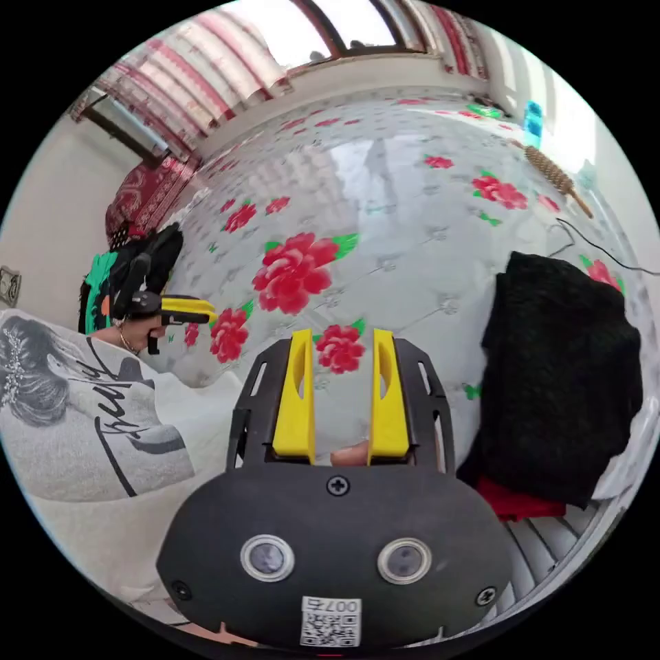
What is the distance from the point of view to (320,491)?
0.04m

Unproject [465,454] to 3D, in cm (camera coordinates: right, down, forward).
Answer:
(19.7, 16.8, 20.5)

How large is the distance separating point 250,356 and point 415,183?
56.3 centimetres

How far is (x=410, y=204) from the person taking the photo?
34.3 centimetres

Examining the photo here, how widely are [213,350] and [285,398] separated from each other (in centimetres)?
43.7

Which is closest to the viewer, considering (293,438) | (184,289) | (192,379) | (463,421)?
(293,438)

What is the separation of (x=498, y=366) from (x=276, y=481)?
0.30 m

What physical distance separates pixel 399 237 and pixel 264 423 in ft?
1.26

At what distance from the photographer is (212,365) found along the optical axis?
0.41 metres

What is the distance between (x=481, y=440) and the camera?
197 millimetres

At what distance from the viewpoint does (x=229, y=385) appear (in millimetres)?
375

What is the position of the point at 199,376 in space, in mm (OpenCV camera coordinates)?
(-331, 98, 420)

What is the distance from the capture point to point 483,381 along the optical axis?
0.734 ft

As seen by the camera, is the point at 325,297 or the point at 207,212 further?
the point at 207,212

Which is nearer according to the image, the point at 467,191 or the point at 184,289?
the point at 467,191

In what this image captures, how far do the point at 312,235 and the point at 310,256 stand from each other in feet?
0.21

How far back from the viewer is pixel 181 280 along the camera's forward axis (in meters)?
0.61

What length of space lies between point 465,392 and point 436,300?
149mm

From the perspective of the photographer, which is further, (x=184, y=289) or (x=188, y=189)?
(x=188, y=189)

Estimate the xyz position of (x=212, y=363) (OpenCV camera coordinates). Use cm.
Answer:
(-28.2, 6.2, 41.3)

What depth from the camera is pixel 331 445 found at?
0.907 ft

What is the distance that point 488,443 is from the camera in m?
0.18

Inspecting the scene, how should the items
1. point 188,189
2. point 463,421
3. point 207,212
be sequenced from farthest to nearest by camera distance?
point 188,189 > point 207,212 > point 463,421
